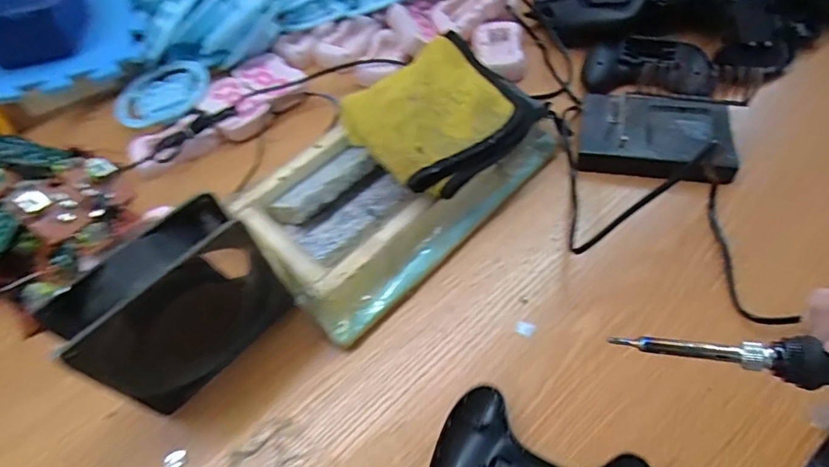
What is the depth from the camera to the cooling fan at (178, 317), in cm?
32.4
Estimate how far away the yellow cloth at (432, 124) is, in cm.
41.9
